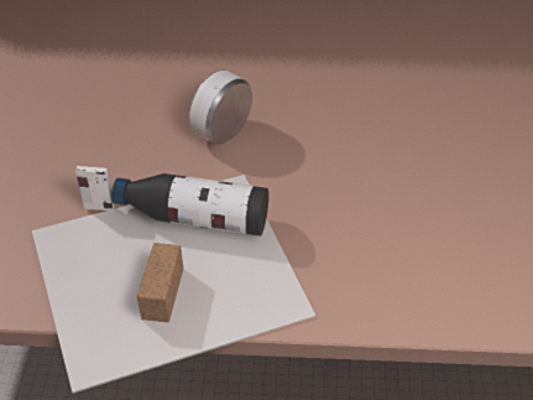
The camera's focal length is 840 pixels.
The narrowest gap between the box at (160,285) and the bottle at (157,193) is 1.8 inches.
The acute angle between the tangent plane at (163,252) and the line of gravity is 90°.
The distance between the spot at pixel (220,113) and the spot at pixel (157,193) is 5.6 inches.
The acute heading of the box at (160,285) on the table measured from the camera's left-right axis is 82°.
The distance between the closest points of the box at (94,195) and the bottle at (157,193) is 0.2 inches.
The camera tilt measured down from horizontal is 46°.
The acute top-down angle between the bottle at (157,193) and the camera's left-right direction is 12°.
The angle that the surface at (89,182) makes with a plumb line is 0°.
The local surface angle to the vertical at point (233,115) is 0°.
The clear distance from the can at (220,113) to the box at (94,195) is 5.1 inches.
